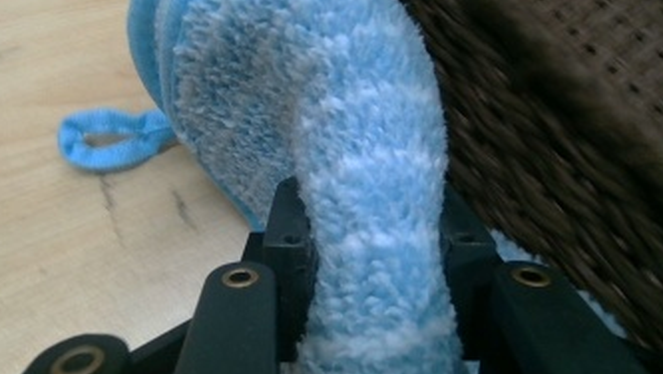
Input: For the log: distance between the fluffy light-blue cloth at column 333, row 146 and the spot at column 34, row 128?
Output: 5.1 inches
Input: I need the actual distance from the spot at column 64, row 136 to the spot at column 494, row 205, not the on-screen one.
Output: 5.5 inches
Input: What's the range from the camera to the spot at column 66, row 62?
Output: 6.4 inches
Input: What is the direct line distance between the spot at column 66, row 62 and the spot at column 534, row 94?
Output: 6.5 inches
Input: If you measured straight from the spot at column 415, row 62 to the spot at column 10, row 335 with a ruler, what would you get?
Output: 5.2 inches
Input: If I'm looking through this camera, how far away is the fluffy light-blue cloth at column 333, row 146?
Output: 3.0 inches
